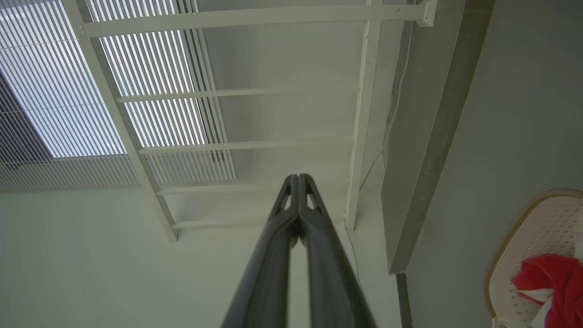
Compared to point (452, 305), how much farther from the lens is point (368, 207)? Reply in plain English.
About 39.1 cm.
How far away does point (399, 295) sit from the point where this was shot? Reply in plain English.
Its depth is about 98.4 cm.
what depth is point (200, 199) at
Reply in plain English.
Around 108.6 cm.
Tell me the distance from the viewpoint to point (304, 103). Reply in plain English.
That's 99.0 cm.
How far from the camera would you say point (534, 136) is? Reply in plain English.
About 41.5 cm from the camera.
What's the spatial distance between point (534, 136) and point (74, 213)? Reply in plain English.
They're about 177.6 cm apart.
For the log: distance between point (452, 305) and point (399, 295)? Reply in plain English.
33.9 cm
